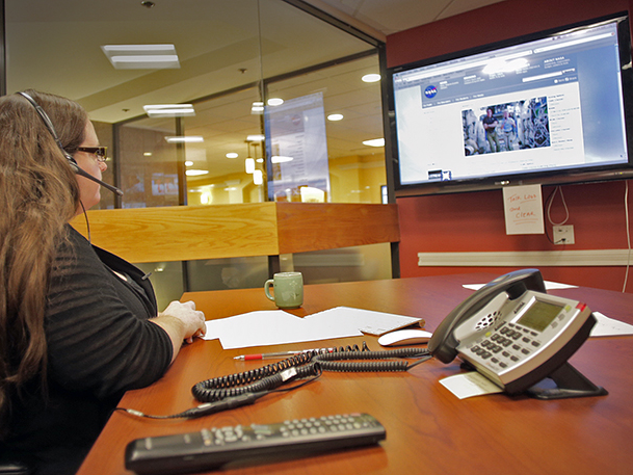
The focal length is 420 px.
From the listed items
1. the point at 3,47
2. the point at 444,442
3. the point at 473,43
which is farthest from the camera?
the point at 473,43

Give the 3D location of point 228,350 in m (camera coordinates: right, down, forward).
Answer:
(-0.17, 0.22, 0.79)

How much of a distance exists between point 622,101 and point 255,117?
196 cm

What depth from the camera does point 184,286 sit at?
2314 millimetres

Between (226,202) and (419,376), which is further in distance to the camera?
(226,202)

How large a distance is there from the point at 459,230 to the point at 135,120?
234cm

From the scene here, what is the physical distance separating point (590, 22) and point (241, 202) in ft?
6.43

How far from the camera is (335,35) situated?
288 cm

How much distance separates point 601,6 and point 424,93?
3.30 feet

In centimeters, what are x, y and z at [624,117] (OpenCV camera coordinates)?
(150, -59, 210)

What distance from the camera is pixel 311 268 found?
2.76m

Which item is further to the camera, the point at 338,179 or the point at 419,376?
the point at 338,179

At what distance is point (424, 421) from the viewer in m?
0.48

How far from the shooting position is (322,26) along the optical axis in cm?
279

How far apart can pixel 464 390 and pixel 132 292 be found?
67cm

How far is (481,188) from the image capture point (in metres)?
2.41

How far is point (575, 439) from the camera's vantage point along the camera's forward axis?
16.8 inches

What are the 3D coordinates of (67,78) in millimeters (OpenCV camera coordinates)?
(-1608, -1024, 2625)

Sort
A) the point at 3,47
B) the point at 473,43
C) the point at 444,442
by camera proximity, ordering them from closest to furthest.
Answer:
the point at 444,442
the point at 3,47
the point at 473,43

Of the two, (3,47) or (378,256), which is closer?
(3,47)

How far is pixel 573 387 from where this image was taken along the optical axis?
0.53 metres

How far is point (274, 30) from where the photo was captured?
267cm

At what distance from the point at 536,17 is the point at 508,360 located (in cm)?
267
